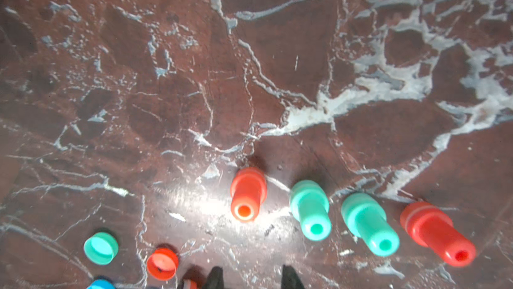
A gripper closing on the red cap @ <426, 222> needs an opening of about 2.4cm.
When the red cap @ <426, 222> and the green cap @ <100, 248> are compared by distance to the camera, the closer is the red cap.
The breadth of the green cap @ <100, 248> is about 3.0cm.
